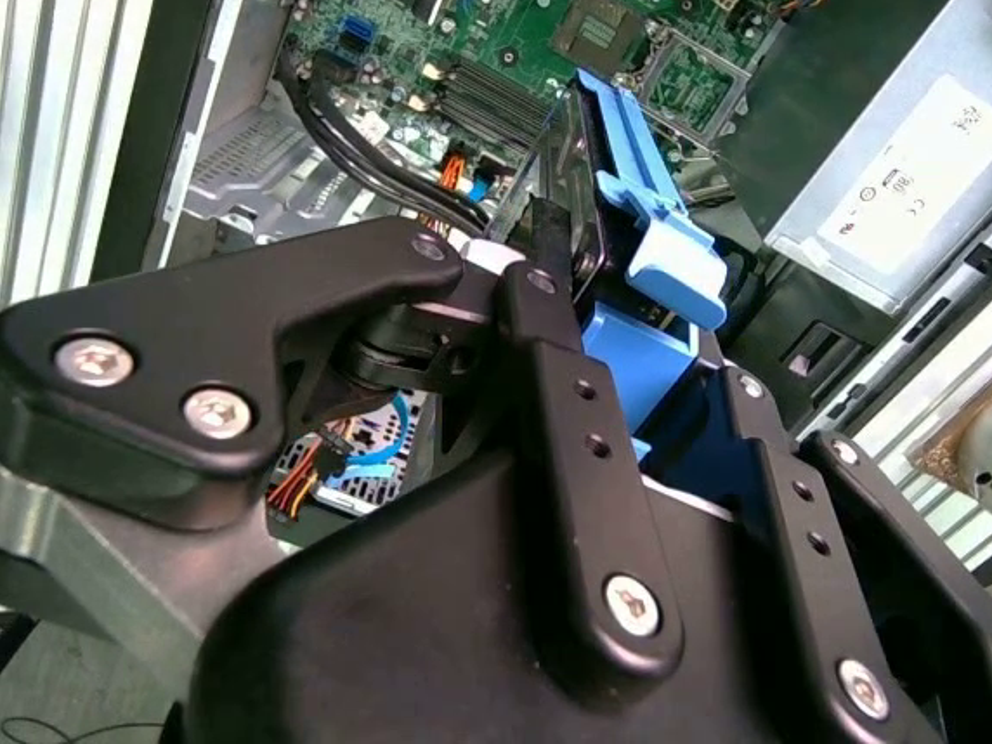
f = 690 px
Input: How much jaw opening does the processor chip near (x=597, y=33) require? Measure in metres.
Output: 0.040
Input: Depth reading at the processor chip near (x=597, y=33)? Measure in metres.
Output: 0.393
